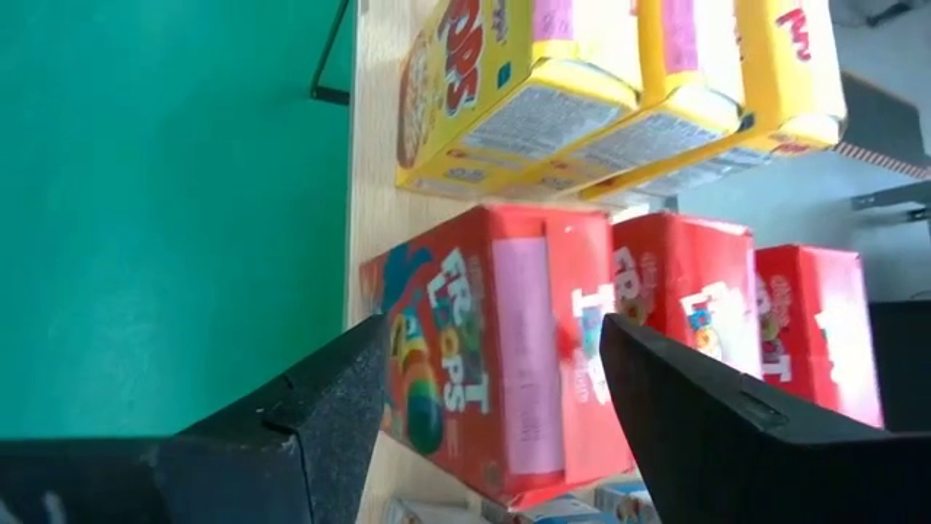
I'd like to know the vertical offset, gripper frame, from my fingers' line to the yellow cereal box at (687, 117). In centimetres, please.
Shift 4.4 centimetres up to line up.
How far past the fingertips, in the pointing direction, is the yellow cereal box at (687, 117) (centimetres)?
About 7.0 centimetres, forward only.
Camera view: the yellow cereal box at (687, 117) left or right of the gripper?
Right, judging by the image.
